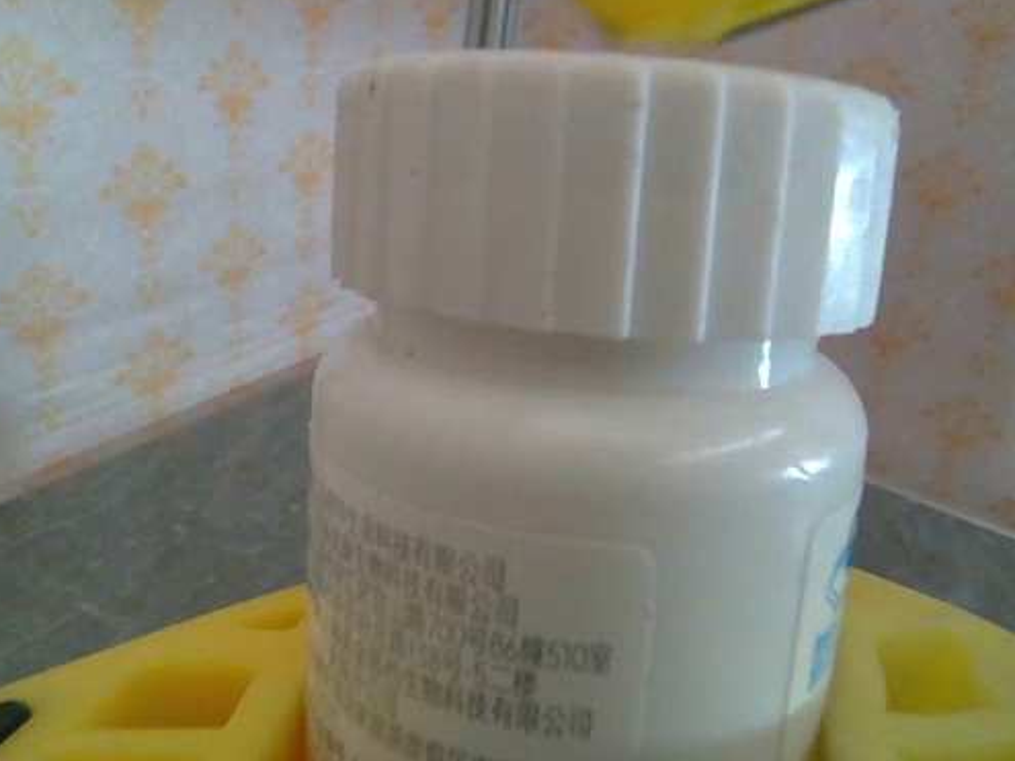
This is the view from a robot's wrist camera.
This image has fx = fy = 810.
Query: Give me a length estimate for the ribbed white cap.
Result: 1.5 inches.
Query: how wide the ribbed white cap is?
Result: 0.6 inches.
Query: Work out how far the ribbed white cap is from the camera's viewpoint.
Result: 1.7 inches.
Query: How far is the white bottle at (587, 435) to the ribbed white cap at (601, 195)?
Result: 0.5 inches.
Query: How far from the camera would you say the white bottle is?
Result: 1.8 inches.
